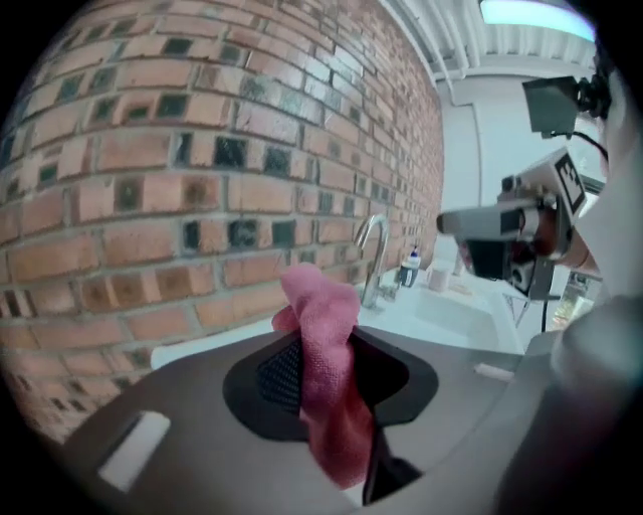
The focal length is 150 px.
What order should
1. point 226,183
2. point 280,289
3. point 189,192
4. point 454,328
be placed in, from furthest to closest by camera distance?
1. point 454,328
2. point 280,289
3. point 226,183
4. point 189,192

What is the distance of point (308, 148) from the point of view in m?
0.259

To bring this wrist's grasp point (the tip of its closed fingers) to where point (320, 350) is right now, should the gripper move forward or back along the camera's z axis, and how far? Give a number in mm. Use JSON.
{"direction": "back", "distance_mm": 36}

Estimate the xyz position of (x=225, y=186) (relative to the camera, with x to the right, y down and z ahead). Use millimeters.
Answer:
(-143, -101, 190)

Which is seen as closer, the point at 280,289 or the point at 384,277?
the point at 280,289

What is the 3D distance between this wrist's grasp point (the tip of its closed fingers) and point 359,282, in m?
0.398

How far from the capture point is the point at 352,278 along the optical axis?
45.8 centimetres

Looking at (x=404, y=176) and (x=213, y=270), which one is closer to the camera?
(x=213, y=270)

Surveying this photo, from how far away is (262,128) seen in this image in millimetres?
195

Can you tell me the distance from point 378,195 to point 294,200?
0.304 m

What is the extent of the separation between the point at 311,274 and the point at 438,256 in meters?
1.645

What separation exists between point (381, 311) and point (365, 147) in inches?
18.44

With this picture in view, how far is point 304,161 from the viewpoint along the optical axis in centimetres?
26.2

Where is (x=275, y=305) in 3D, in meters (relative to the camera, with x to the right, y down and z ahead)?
(-0.098, 0.105, 0.299)

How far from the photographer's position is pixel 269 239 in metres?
0.259

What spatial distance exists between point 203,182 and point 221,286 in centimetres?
16.1

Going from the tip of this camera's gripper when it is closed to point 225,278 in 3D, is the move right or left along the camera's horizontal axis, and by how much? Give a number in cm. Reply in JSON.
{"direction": "left", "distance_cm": 16.6}

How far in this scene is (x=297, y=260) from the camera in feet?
1.016

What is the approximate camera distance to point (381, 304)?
446mm

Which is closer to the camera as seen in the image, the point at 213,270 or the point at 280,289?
the point at 213,270

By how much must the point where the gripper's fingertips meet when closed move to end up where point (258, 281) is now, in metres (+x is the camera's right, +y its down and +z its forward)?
(-0.125, -0.005, 0.153)

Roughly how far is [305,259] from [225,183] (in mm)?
206

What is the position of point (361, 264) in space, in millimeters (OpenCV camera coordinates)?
(122, 29, 473)

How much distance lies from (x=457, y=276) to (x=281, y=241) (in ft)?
3.552

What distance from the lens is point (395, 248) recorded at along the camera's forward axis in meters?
0.636

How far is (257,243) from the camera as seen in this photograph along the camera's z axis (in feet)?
0.808

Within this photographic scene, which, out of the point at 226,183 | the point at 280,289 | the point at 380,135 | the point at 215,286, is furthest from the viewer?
the point at 380,135
